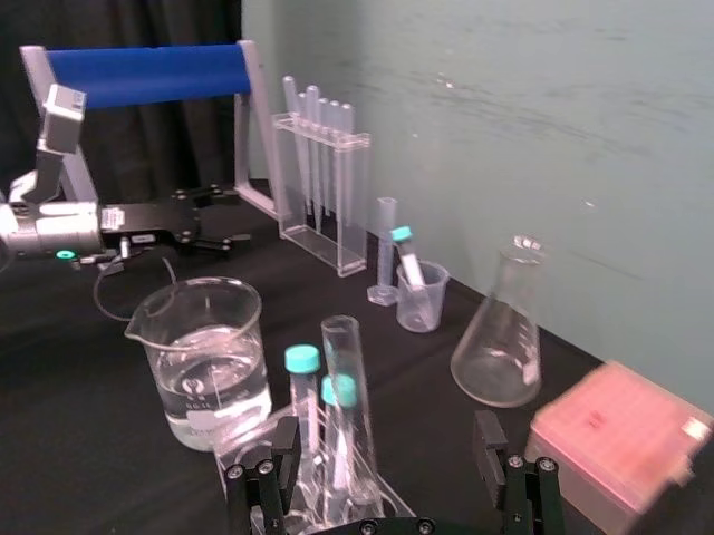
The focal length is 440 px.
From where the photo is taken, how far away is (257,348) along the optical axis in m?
0.35

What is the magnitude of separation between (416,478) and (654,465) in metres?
0.17

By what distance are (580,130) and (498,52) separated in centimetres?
20.0

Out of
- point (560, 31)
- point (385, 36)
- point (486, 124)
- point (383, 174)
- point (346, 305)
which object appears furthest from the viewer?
point (383, 174)

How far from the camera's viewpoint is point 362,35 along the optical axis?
3.272 ft

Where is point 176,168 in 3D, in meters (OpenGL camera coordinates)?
(-0.470, 0.270, -1.116)

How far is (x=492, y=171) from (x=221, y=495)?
27.74 inches

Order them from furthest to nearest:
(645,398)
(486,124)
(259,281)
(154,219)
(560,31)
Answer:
(486,124), (560,31), (259,281), (154,219), (645,398)

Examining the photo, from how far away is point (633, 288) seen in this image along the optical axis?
2.229ft

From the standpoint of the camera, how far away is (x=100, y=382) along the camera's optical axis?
436mm

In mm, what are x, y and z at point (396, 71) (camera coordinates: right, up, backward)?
(76, 439, -945)

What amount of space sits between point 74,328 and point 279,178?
338mm

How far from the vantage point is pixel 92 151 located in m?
1.12

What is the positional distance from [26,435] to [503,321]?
1.418 ft

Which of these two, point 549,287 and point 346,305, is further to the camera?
point 549,287

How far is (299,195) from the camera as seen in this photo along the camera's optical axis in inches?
27.51

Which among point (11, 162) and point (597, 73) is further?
point (11, 162)

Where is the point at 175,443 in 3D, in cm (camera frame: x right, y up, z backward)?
(-16.1, -14.6, -37.8)

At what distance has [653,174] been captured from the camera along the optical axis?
1.997ft

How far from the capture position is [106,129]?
1096 mm

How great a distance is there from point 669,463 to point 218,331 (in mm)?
366

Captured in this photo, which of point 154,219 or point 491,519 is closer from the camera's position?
point 491,519

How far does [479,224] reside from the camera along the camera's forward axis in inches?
35.11
